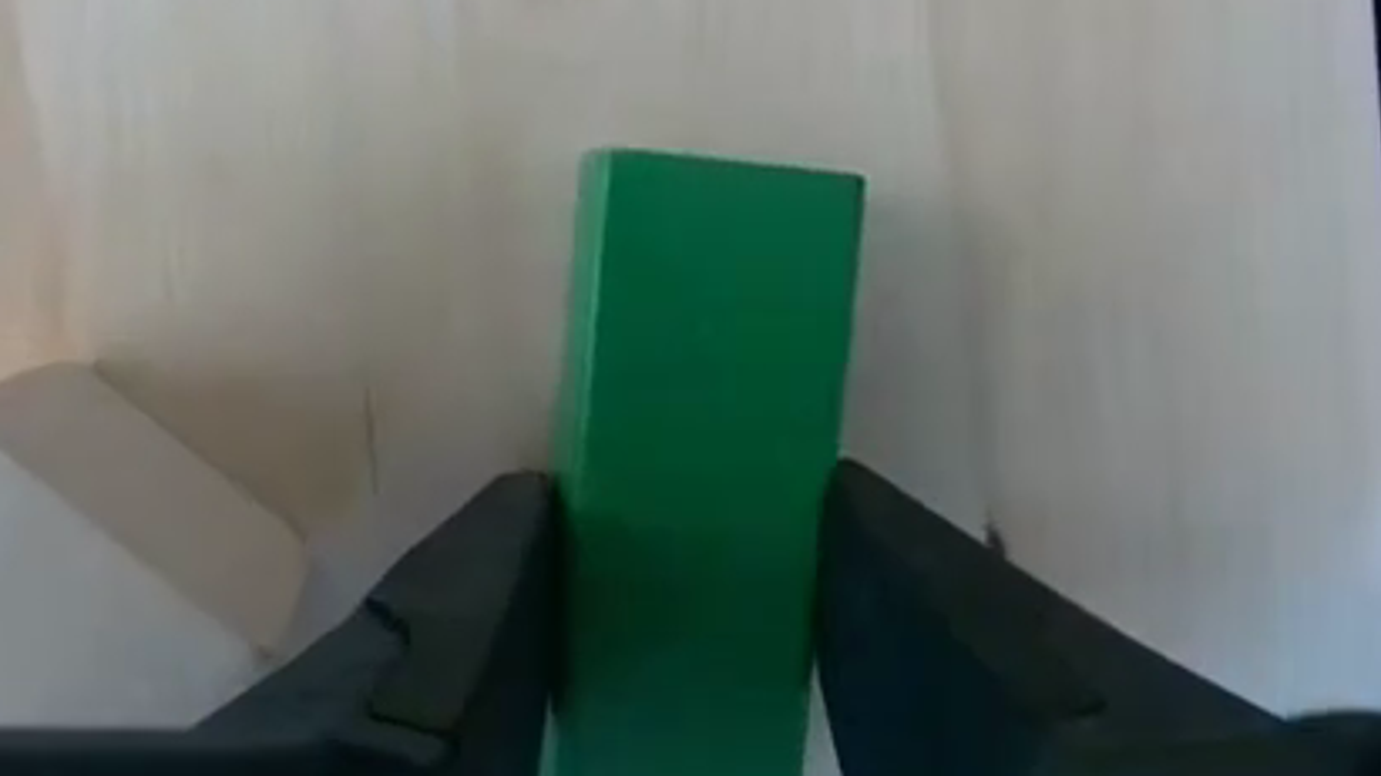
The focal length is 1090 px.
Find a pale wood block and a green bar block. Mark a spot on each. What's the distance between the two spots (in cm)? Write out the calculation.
Pale wood block: pixel (11, 623), depth ≈ 7.9 cm
Green bar block: pixel (714, 290), depth ≈ 9.3 cm
Offset across the image ≈ 5.8 cm
Depth offset = 9.3 - 7.9 = 1.4 cm
Distance = √(offset across the image² + depth offset²) = √(5.8² + 1.4²) = 6.0 cm
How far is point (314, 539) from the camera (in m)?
0.10
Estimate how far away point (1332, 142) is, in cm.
10.9
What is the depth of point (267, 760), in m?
0.04
